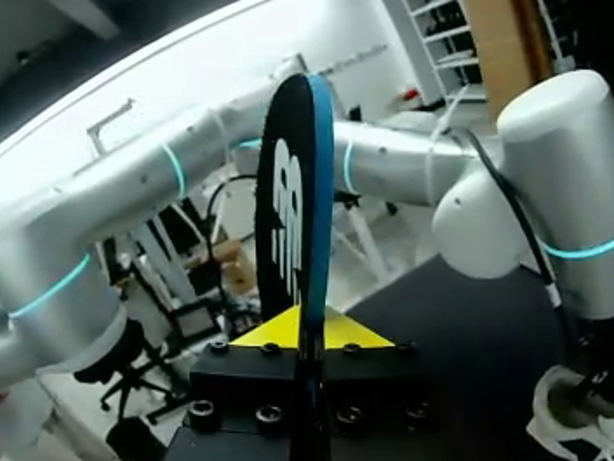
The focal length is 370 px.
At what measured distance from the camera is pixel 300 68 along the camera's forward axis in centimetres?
157.6

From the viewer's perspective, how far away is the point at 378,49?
4559 millimetres

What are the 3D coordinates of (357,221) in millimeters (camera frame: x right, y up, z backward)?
(243, 41, -1773)

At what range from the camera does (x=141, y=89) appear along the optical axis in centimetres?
411.6

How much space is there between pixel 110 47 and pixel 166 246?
3514mm

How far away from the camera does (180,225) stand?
4319 mm

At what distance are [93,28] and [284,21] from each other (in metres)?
2.477

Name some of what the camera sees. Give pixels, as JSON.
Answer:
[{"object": "insole", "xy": [293, 187]}]

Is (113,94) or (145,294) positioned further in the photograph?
(113,94)

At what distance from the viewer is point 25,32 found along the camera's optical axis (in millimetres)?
2903

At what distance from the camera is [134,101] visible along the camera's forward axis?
1773 mm

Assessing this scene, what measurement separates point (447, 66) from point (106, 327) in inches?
202.87

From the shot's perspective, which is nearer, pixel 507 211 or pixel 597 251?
pixel 597 251

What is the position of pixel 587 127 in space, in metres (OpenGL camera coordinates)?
(0.176, 0.057, -0.175)

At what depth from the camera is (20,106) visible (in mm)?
3794

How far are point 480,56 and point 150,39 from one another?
4.018 m

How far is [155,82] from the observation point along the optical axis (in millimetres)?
4128

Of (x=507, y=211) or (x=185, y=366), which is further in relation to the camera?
(x=185, y=366)
